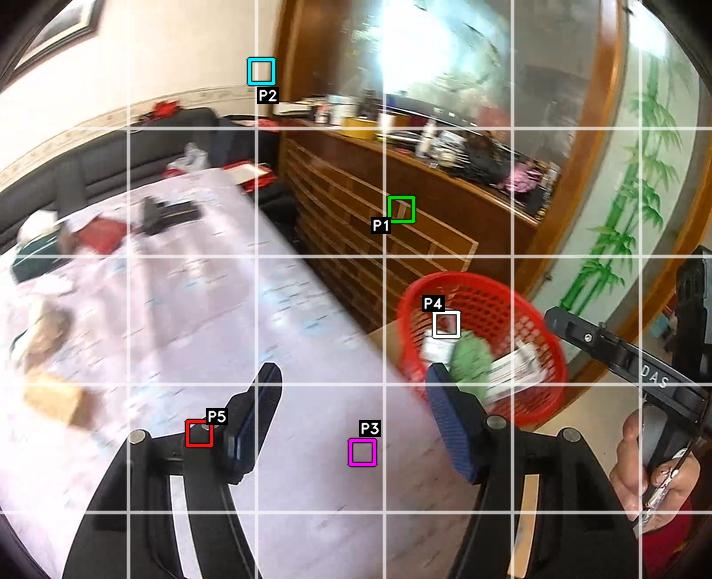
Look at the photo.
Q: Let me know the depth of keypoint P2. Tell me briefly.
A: 118.5 cm or so.
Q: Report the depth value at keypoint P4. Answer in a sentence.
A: It's roughly 32.8 cm from the lens.
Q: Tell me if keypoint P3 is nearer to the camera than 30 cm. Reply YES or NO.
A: YES
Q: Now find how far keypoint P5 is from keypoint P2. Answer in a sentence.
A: I get 188.2 cm.
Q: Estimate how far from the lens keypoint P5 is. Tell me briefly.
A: Roughly 6.6 cm.
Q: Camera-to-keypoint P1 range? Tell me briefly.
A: Around 65.4 cm.
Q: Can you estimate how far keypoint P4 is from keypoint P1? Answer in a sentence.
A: It comes to 41.1 cm.
